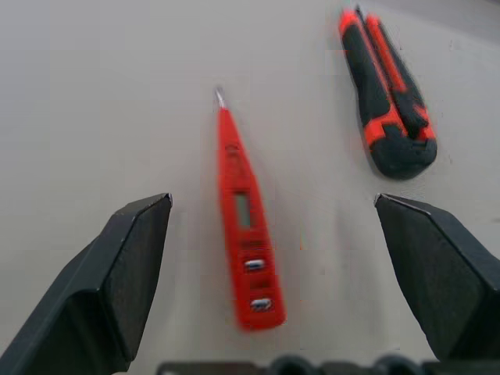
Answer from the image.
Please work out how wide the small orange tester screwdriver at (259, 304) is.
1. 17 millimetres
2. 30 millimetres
1

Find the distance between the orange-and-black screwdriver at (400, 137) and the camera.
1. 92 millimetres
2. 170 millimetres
2

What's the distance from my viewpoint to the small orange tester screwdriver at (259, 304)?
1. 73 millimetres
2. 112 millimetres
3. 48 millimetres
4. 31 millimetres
2

